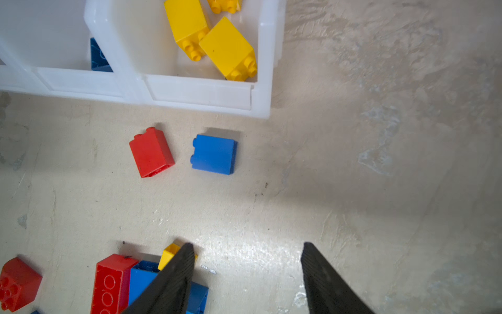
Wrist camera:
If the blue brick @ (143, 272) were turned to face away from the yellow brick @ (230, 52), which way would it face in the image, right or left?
left

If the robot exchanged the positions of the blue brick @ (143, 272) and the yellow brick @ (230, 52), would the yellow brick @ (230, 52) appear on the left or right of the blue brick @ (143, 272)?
left

